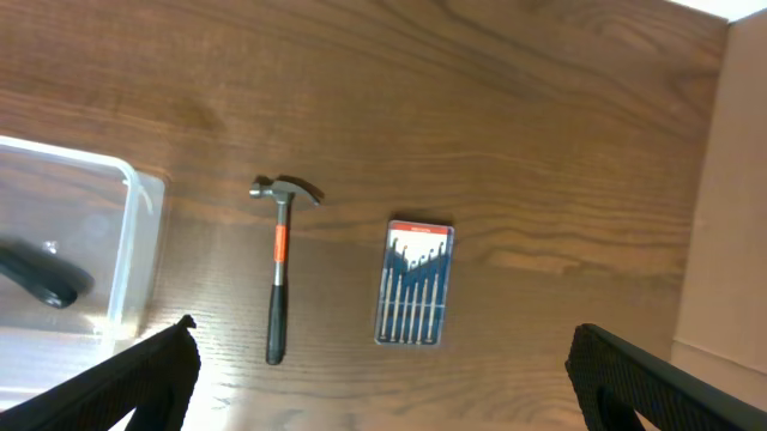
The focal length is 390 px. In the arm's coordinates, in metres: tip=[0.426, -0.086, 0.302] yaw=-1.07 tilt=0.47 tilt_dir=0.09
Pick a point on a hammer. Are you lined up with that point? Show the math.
Hammer: at (281, 190)
Going straight down, the gripper lands at: (319, 247)
Error right in the image: about -0.039 m
Error up in the image: about 0.056 m
Image right, in the arm's axes = (cos(yaw), sin(yaw)) = (cos(-1.07), sin(-1.07)) = (0.480, -0.877)
Image up, in the arm's axes = (-sin(yaw), cos(yaw)) = (0.877, 0.480)
Move = error right * image right + error up * image up = -0.039 * (0.480, -0.877) + 0.056 * (0.877, 0.480) = (0.030, 0.061) m
New position = tip + move = (0.426, -0.086) + (0.030, 0.061) = (0.456, -0.025) m
Length of the move = sqrt(0.030^2 + 0.061^2) = 0.068 m
Lined up (within 0.02 m)? 0.068 >= 0.02, so no
